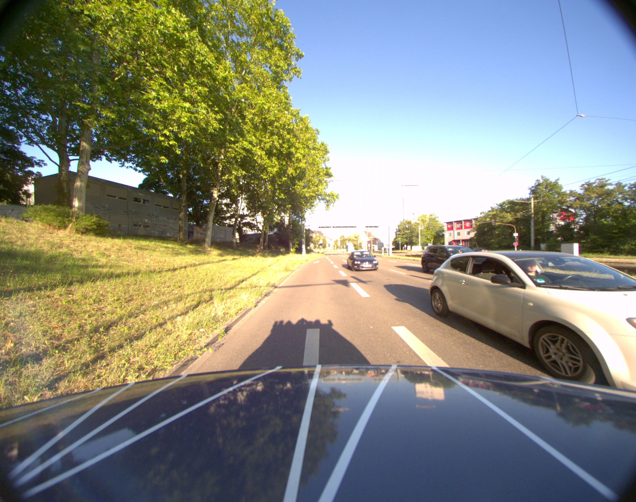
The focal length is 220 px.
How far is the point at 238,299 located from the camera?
7.64m

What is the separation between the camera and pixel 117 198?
24.1 metres

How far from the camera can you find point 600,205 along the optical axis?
35169mm

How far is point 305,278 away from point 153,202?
2538 cm

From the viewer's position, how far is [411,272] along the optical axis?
14.9m

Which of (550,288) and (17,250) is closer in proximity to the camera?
(550,288)

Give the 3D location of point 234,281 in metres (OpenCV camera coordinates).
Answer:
(-4.20, 1.37, 11.05)

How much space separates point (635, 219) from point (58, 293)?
183 ft

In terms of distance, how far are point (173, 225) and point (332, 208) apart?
24.8m

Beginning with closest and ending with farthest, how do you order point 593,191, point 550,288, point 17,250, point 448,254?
point 550,288
point 17,250
point 448,254
point 593,191

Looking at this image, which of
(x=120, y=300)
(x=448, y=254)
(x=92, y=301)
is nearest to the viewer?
(x=92, y=301)

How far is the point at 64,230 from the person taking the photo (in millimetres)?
10085

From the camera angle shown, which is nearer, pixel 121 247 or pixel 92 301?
pixel 92 301

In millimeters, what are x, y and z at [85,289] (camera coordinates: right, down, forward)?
(-5953, 921, 5681)

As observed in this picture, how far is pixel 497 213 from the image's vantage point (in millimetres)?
53197

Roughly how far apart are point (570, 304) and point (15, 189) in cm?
3379

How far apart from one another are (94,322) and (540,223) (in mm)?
63425

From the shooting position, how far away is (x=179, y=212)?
26.6 m

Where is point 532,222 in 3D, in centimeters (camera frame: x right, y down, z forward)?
(4199, -614, 4401)

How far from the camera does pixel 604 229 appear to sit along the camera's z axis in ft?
105

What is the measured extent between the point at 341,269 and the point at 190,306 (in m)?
13.3

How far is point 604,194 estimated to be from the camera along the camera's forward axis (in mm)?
33927

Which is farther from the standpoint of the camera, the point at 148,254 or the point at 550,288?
the point at 148,254
